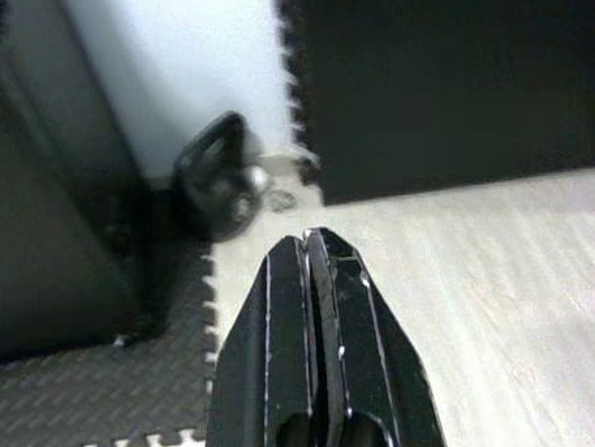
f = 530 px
Tell me whether point (137, 340) is closer to the camera than point (585, 425).
[1] Yes
[2] No
2
Tell me whether point (304, 437) is closer to the camera than point (587, 48).
[1] Yes
[2] No
1
Tell me whether point (529, 194) is closer to the camera than point (328, 95).
[1] Yes
[2] No
2
Point (529, 194) is how far from point (137, 340)?
[1] 358 mm
[2] 785 mm
2
